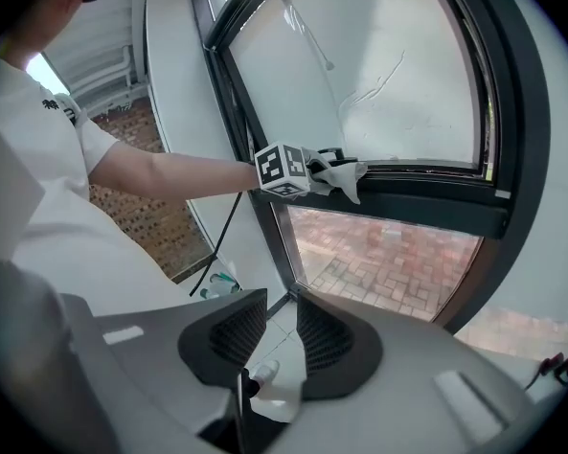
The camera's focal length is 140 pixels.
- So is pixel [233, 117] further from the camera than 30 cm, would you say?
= Yes
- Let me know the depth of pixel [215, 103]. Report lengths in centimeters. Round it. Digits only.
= 49
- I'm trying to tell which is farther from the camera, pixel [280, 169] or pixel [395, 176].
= pixel [395, 176]
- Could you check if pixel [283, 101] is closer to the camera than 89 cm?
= Yes
